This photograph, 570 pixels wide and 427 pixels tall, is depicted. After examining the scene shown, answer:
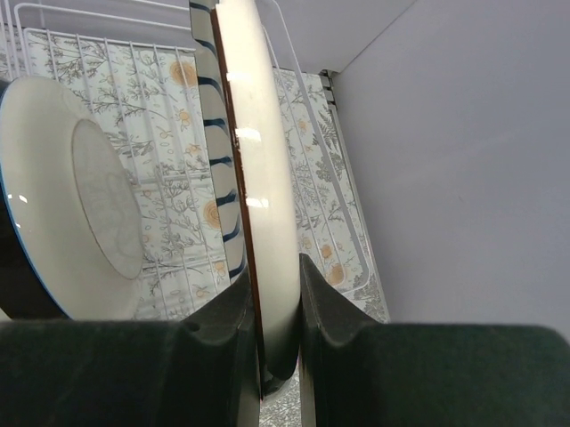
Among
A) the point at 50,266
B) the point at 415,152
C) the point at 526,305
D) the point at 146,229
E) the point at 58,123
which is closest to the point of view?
the point at 50,266

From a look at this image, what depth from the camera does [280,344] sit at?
0.309 feet

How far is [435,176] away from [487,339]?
0.525 meters

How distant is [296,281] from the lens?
0.091m

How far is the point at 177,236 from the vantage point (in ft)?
1.364

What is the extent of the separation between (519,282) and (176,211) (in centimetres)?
43.1

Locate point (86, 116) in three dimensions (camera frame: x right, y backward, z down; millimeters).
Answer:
(-157, -274, -79)

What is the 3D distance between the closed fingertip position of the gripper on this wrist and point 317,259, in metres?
0.372

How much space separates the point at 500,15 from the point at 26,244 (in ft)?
1.775

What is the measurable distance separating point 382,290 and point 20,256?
0.509m

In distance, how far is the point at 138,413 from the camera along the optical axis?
1.17 inches

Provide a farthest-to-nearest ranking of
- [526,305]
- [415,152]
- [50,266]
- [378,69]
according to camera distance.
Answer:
1. [378,69]
2. [415,152]
3. [526,305]
4. [50,266]

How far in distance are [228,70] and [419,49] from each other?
0.535m

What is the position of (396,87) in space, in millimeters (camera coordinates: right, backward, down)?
(179, -558, -208)

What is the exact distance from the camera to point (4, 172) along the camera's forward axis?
0.184 metres

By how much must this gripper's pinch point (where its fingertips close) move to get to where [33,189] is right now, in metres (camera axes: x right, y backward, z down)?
(-0.139, -0.044, -0.035)

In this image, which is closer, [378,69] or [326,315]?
[326,315]

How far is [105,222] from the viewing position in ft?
0.811

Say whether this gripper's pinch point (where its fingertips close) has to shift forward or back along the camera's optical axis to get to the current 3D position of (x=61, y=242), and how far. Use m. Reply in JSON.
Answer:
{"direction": "forward", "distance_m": 0.053}

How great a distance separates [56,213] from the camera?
0.202 metres

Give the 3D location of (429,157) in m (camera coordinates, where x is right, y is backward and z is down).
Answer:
(0.215, -0.519, -0.090)

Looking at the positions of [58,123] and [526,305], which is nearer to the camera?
[58,123]

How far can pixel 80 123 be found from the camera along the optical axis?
0.827ft

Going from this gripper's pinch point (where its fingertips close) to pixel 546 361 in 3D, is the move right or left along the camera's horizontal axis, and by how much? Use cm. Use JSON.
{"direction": "right", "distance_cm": 2.6}

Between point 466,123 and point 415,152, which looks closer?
point 466,123

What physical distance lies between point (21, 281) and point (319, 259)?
38.1 cm

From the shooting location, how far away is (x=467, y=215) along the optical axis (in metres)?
0.478
